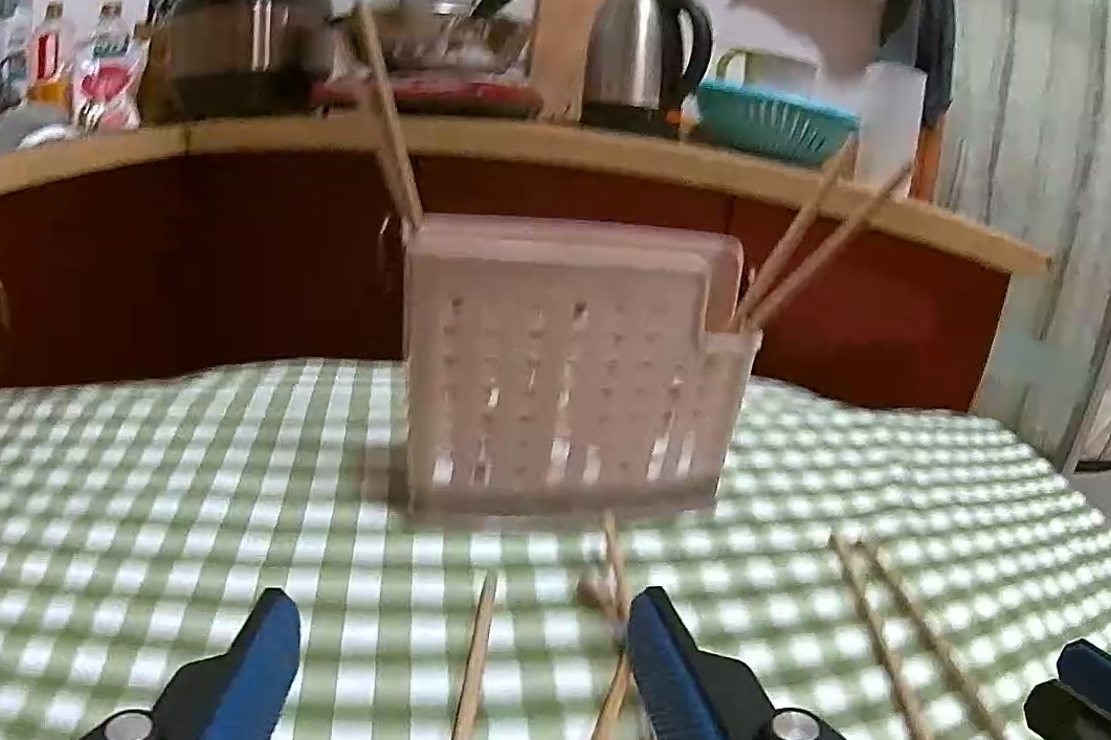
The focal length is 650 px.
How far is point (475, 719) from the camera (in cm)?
22.9
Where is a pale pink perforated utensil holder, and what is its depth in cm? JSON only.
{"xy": [564, 380], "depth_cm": 29.9}
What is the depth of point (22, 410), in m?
0.414
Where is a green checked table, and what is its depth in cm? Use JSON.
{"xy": [45, 520], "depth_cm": 30.6}
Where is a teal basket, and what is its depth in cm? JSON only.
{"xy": [777, 115], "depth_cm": 78.8}
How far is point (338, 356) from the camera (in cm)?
87.2
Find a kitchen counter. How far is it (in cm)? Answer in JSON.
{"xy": [258, 136], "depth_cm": 75.2}
